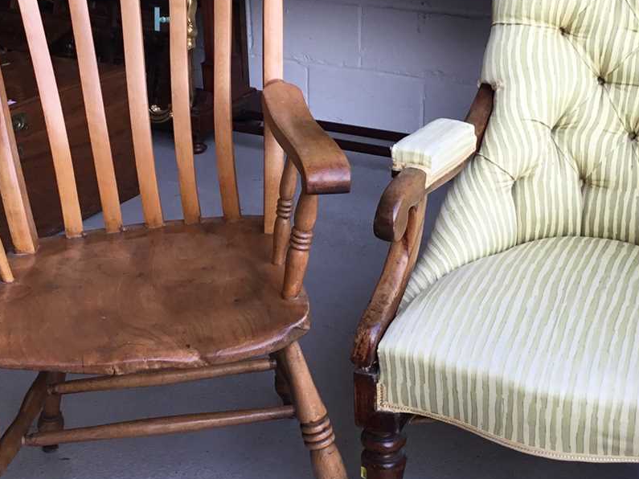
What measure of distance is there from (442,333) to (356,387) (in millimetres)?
153

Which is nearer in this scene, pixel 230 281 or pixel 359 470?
pixel 230 281

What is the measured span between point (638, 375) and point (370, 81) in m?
2.04

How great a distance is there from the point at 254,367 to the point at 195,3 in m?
1.84

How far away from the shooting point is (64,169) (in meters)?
1.66

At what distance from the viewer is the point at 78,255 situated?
1.62 metres

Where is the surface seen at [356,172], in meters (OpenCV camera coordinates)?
(0.12, -0.21, 3.13)

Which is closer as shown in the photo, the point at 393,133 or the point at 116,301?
the point at 116,301

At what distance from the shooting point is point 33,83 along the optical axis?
2.76 metres

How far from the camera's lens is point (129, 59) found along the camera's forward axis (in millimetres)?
1651

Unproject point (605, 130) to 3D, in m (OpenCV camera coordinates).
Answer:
(0.51, -0.19, 1.76)

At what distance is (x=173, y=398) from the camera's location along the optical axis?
2.05 metres

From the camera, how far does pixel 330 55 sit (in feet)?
10.8

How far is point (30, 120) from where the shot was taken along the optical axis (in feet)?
8.66

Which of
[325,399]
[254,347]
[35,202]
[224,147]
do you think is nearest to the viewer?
[254,347]

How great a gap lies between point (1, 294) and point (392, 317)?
1.87 feet

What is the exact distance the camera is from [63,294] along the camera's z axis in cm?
149

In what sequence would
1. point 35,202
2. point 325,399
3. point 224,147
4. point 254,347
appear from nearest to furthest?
point 254,347
point 224,147
point 325,399
point 35,202

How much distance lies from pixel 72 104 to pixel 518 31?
1388 mm

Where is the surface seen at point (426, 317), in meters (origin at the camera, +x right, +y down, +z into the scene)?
(0.16, 0.11, 1.49)

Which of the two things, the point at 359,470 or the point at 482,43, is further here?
the point at 482,43

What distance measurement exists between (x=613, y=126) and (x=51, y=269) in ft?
3.22

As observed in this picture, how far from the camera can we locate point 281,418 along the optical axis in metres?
1.56
